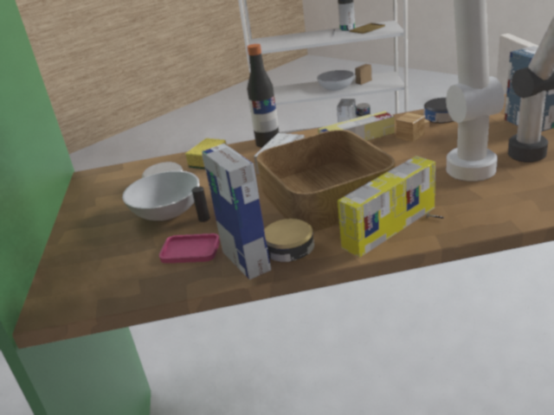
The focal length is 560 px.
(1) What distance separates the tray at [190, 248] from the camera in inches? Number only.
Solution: 38.0
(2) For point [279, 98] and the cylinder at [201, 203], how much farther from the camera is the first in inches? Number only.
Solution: 56.8
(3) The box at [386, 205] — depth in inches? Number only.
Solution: 34.8
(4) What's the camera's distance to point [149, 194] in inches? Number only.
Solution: 44.2
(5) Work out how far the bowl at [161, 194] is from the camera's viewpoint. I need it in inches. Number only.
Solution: 44.5
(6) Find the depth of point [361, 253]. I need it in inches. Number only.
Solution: 34.8
